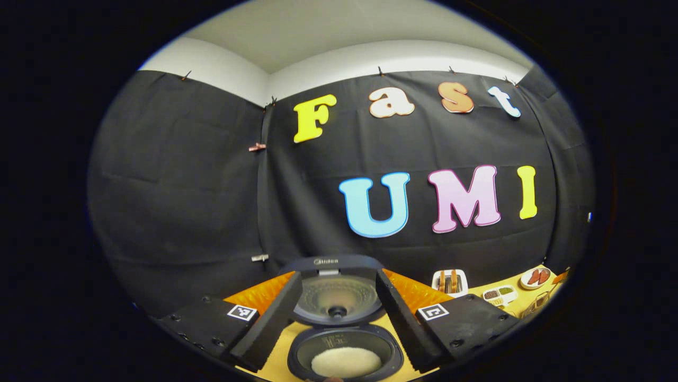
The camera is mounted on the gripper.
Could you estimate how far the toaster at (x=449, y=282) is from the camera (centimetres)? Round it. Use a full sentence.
In camera coordinates, the toaster at (x=449, y=282) has a depth of 39 centimetres.

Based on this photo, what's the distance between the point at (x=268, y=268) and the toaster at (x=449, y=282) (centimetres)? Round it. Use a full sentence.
The Euclidean distance from the point at (x=268, y=268) to the toaster at (x=449, y=282) measures 91 centimetres.

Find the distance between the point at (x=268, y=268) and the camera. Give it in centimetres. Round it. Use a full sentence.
The point at (x=268, y=268) is at a depth of 84 centimetres.

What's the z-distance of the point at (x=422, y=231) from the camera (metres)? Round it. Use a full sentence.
The camera sees the point at (x=422, y=231) at a depth of 0.66 metres.

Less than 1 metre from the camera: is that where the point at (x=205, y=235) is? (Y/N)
Y

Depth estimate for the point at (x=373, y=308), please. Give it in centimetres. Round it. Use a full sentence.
Measured from the camera, the point at (x=373, y=308) is 28 centimetres away.

